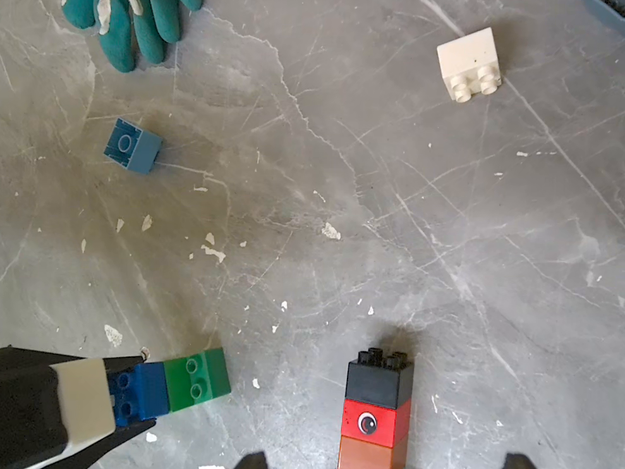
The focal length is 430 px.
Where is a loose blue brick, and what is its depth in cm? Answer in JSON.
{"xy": [131, 148], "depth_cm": 34.1}
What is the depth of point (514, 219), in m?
0.260
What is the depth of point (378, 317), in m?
0.280
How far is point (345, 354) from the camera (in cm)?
28.4
